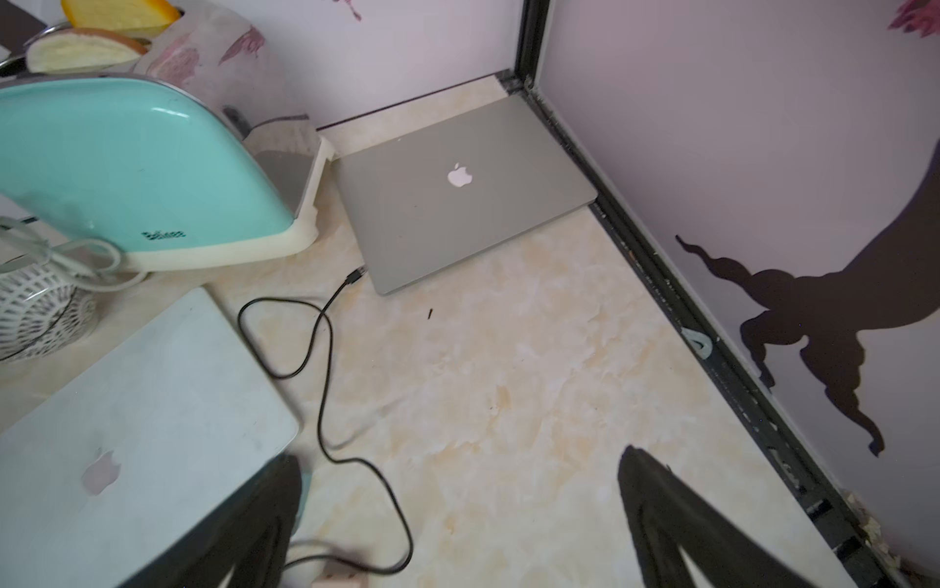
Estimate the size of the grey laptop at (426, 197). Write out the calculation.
Real size ≈ 31.5 cm
Endpoints: (353, 230), (556, 141)
Apparent size = √((556 - 353)² + (230 - 141)²) = 222 px
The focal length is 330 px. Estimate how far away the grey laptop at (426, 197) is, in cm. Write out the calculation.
Distance from the camera = focal length × real size / apparent size = 330 × 31.5 / 222 = 46.8 cm
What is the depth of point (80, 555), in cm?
28.4
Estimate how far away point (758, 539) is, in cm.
29.3
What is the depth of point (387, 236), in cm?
42.3
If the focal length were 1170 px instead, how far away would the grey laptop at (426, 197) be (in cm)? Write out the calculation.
Distance from the camera = focal length × real size / apparent size = 1170 × 31.5 / 222 = 166.0 cm
